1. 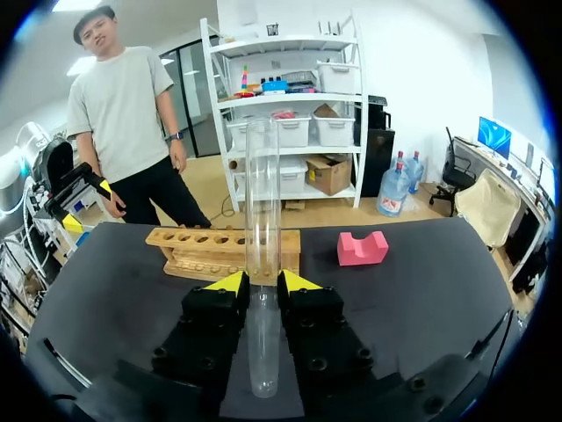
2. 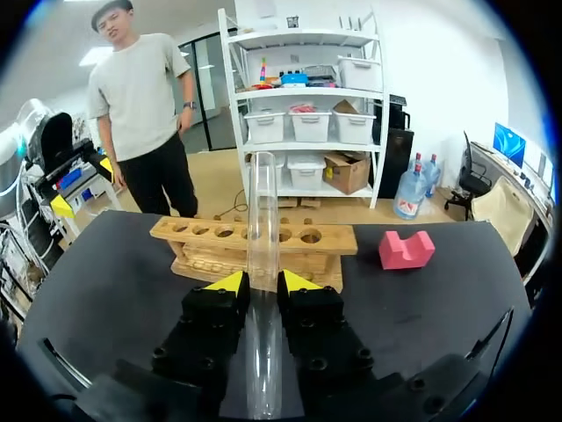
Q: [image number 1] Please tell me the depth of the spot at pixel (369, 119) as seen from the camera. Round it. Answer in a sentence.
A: I'd say 142 centimeters.
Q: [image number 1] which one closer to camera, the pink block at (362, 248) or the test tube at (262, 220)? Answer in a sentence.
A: The test tube is in front.
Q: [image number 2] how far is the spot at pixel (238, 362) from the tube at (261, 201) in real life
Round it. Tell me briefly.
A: About 17 centimeters.
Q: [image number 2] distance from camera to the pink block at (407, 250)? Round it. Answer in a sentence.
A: The pink block at (407, 250) sits about 21 centimeters away.
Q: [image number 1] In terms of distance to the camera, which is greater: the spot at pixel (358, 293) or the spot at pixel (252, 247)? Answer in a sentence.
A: The spot at pixel (358, 293) is further.
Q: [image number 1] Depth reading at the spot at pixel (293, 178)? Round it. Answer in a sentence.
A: That's 152 centimeters.
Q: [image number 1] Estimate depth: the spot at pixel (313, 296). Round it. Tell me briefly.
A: 8 centimeters, roughly.
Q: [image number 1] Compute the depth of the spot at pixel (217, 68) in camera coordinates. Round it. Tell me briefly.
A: Roughly 123 centimeters from the viewpoint.
